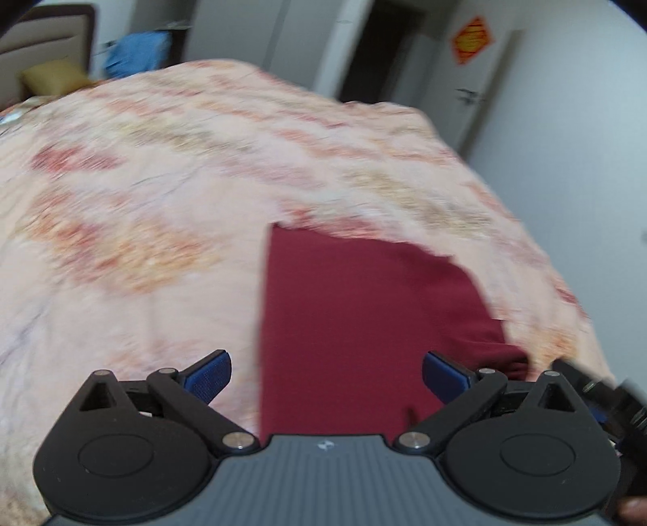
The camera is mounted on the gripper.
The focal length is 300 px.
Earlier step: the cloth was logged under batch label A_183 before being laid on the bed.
> The dark red garment near [356, 323] and the surface at [485, 397]: which one is nearer to the camera?
The surface at [485, 397]
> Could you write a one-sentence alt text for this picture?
A robot gripper faces a dark red cloth lying on a bed with a pale floral cover.
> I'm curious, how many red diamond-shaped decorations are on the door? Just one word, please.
One
> How far does the dark red garment near [356, 323] sit from the surface at [447, 91]?
262.5cm
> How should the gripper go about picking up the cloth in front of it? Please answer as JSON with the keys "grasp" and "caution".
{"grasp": "pinch a raised fold or edge of the cloth and lift slowly", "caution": "avoid catching the bed cover underneath"}
> Please tell me the depth of the surface at [447, 91] as seen from the camera.
204.5cm
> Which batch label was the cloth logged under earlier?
The cloth was logged under batch label A_183.
